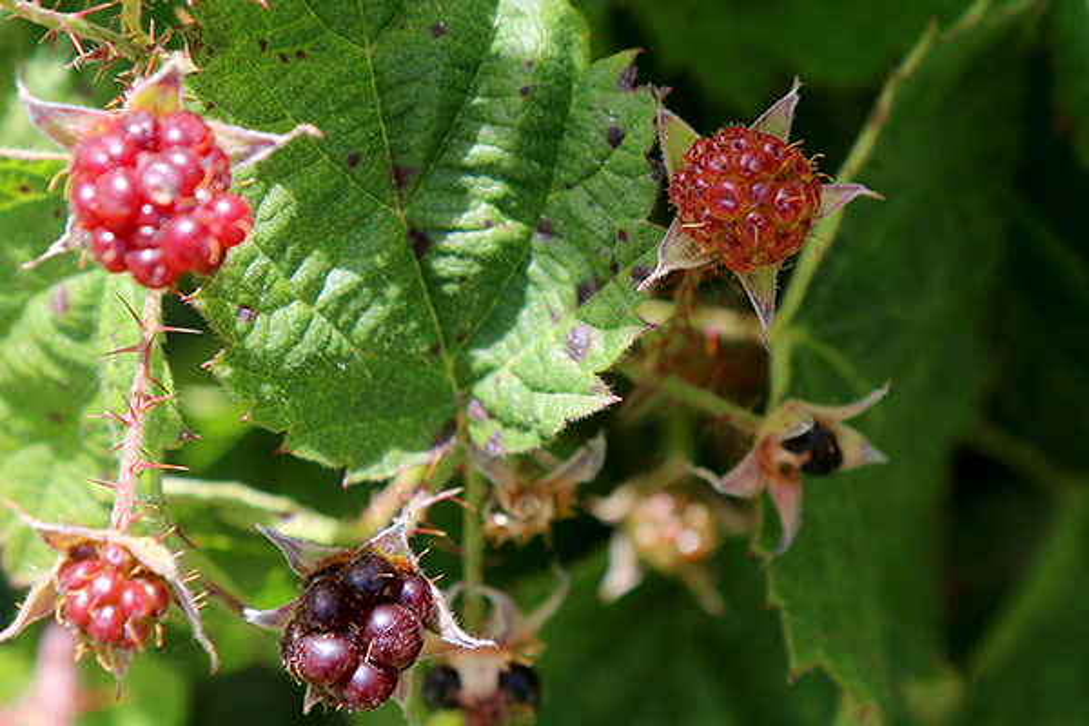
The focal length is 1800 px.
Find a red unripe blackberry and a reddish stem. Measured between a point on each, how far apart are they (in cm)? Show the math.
Red unripe blackberry: pixel (746, 198), depth ≈ 14.0 cm
Reddish stem: pixel (137, 418), depth ≈ 13.9 cm
Difference in the image plane ≈ 5.0 cm
Depth difference = 14.0 - 13.9 = 0.1 cm
Distance = √(difference in the image plane² + depth difference²) = √(5.0² + 0.1²) = 5.0 cm
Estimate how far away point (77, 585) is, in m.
0.14
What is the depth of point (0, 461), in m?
0.18
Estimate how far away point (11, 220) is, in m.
0.17
